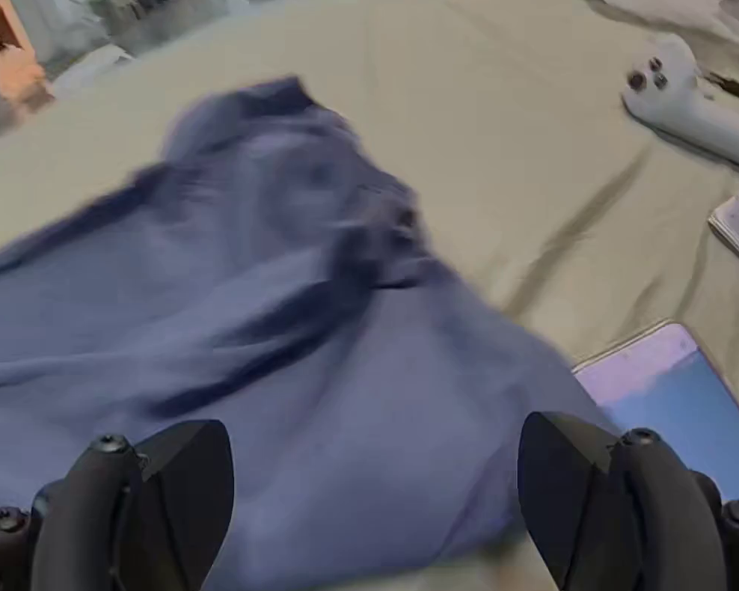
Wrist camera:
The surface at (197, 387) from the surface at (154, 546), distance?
Approximately 13.8 cm
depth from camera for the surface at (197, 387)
Approximately 20.4 cm
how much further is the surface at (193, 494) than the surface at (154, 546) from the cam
Approximately 2.2 cm
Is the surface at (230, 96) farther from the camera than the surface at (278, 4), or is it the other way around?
The surface at (278, 4)
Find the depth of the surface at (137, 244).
Approximately 28.9 cm
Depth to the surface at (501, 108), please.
Approximately 29.0 cm
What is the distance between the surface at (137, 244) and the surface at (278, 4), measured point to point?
Approximately 68.8 cm
